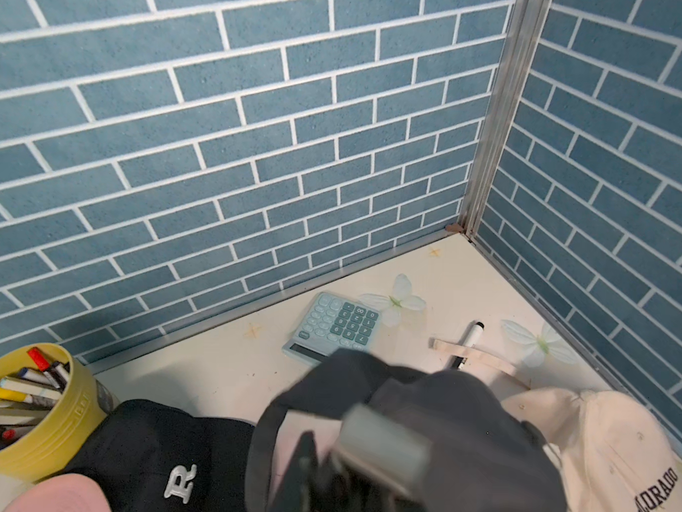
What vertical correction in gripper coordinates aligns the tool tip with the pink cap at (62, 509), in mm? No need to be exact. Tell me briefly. It's 290 mm down in the gripper's frame.
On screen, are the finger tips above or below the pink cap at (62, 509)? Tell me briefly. In the camera image, the finger tips are above the pink cap at (62, 509).
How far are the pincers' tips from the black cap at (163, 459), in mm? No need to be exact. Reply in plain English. Straight-line range from the fingertips to the black cap at (163, 459): 384 mm.
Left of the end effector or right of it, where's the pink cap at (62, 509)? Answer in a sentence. To grasp the pink cap at (62, 509), the jaws have to slide left.
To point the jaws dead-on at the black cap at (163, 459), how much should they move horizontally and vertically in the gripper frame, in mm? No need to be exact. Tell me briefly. Go 197 mm left and 277 mm down.
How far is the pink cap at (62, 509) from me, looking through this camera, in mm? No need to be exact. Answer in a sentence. As far as I can tell, the pink cap at (62, 509) is 348 mm from the camera.
